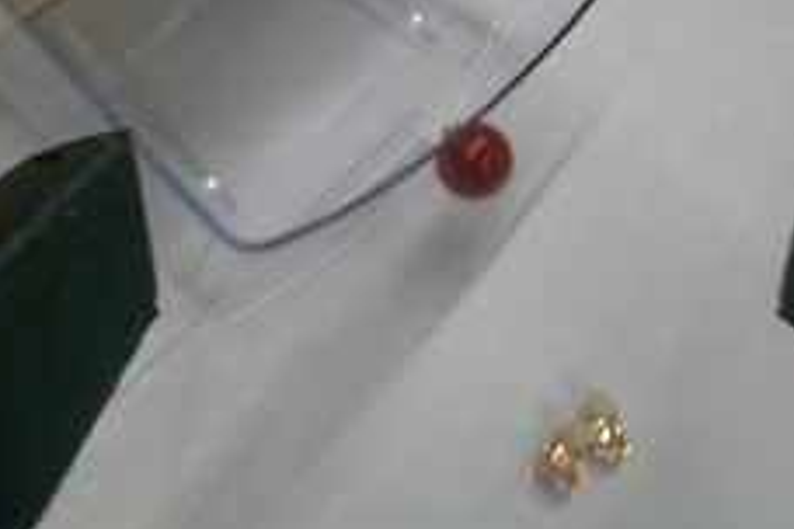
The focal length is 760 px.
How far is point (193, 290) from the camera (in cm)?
17.2
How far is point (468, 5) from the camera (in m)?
0.222
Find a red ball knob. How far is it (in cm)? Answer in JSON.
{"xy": [475, 161], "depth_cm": 16.3}
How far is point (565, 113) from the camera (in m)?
0.213
